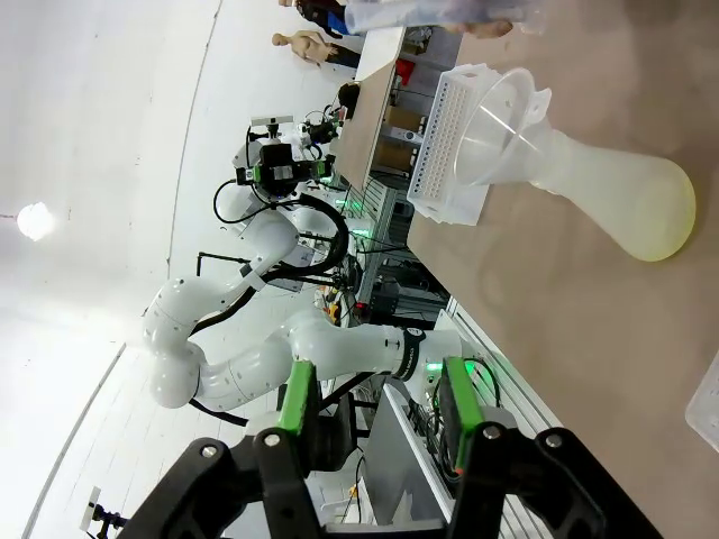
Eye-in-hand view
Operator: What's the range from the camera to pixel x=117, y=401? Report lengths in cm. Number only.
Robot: 295.7
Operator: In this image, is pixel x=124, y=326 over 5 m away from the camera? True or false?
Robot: False
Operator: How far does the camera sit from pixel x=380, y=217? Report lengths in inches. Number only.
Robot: 76.6
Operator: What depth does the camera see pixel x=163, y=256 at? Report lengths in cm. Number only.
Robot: 444.3
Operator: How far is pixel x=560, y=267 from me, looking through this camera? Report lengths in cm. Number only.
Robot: 47.5
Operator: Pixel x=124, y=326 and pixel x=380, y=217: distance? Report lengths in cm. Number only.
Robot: 358.5
